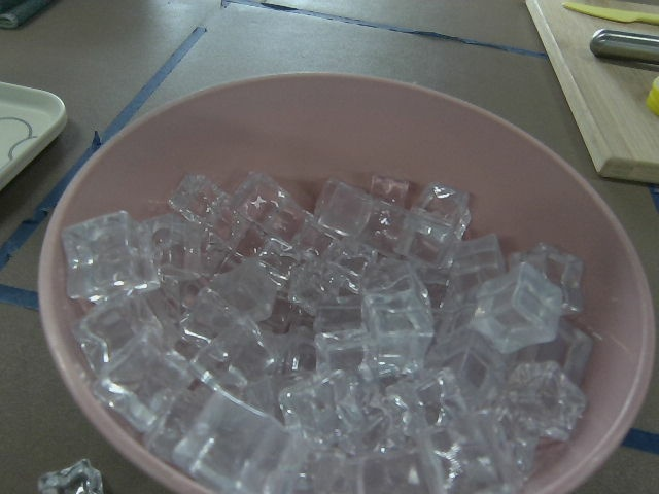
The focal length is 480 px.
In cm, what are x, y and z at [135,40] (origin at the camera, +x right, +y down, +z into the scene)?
(-17.7, -19.0, 43.4)

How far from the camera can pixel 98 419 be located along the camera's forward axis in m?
0.118

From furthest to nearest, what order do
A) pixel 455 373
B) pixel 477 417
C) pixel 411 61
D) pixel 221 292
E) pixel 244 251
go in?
pixel 411 61 → pixel 244 251 → pixel 221 292 → pixel 455 373 → pixel 477 417

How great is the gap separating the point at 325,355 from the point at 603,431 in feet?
0.288

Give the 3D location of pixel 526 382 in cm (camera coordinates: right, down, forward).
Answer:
(6.6, 4.5, 16.2)

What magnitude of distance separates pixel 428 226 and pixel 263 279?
8.0cm

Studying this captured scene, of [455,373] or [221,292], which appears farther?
[221,292]

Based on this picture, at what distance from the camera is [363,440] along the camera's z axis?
149 millimetres

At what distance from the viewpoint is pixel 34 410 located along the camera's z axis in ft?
0.687

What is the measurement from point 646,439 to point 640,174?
0.210m

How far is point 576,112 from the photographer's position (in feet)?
1.332

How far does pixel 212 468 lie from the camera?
12.2 centimetres

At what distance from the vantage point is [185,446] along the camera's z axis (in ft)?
0.405

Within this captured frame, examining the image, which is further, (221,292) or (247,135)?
(247,135)

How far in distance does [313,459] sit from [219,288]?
0.089 metres

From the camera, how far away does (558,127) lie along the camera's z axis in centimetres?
40.1

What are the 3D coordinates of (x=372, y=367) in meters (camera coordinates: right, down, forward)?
(0.015, 0.041, 0.168)

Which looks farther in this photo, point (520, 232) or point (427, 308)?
point (520, 232)

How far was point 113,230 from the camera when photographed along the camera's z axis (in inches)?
6.41

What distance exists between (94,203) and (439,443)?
14.2cm

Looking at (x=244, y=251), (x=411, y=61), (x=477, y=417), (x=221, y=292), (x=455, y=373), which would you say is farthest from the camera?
(x=411, y=61)

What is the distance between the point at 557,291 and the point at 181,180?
0.532 feet

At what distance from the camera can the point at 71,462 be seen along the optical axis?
0.197m
